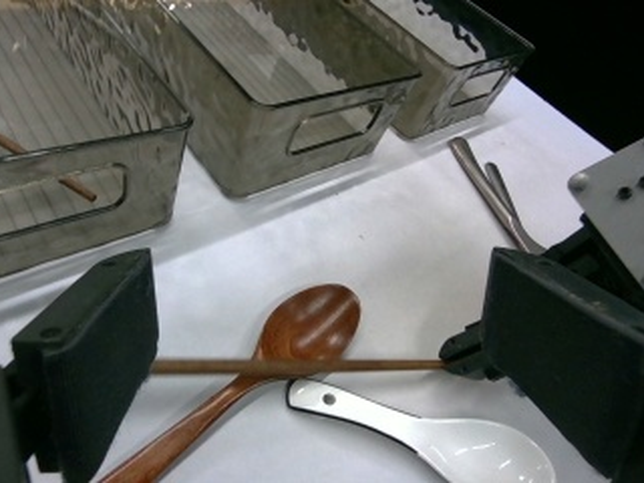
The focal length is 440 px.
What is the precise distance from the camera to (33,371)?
0.060m

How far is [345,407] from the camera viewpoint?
21.6cm

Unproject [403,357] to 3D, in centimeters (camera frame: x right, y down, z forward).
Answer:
(4.7, 6.8, 26.0)

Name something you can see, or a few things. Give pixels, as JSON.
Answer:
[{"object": "clear bins", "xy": [260, 111]}]

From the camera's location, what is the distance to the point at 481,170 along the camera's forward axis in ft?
1.381

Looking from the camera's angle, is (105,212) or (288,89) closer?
(105,212)

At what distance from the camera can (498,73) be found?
16.64 inches

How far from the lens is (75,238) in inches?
8.29

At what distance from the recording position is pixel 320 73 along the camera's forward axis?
1.275 feet

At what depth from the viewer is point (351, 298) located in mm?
249

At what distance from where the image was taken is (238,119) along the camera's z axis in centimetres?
24.4

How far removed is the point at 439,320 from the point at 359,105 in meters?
0.151

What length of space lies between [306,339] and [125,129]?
0.576ft

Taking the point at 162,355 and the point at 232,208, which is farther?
the point at 232,208

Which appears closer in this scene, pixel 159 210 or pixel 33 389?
pixel 33 389

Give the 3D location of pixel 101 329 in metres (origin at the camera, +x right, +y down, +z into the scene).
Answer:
(-0.037, 0.015, 0.069)

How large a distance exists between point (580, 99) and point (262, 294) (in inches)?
43.11

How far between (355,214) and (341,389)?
0.139 meters
